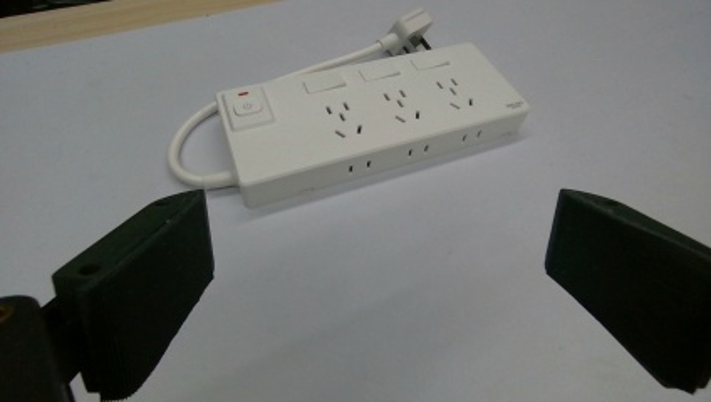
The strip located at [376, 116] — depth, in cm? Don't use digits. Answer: twenty-five centimetres
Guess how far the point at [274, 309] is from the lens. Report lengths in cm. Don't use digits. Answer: twenty centimetres
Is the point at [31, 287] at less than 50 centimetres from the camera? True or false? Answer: true
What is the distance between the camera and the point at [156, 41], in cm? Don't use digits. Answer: thirty-two centimetres
